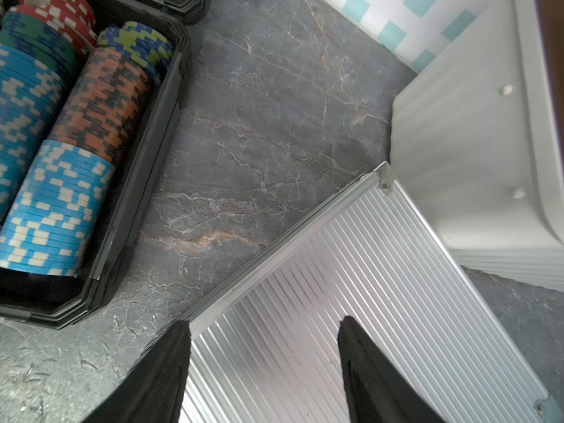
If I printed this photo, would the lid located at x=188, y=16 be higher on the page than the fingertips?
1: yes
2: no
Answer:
1
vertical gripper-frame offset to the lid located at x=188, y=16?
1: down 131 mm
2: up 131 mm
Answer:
2
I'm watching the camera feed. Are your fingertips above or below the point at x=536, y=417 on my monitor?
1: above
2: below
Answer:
1
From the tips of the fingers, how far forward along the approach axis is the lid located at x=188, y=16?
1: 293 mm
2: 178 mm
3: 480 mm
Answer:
2
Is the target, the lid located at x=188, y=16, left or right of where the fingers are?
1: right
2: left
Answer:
2
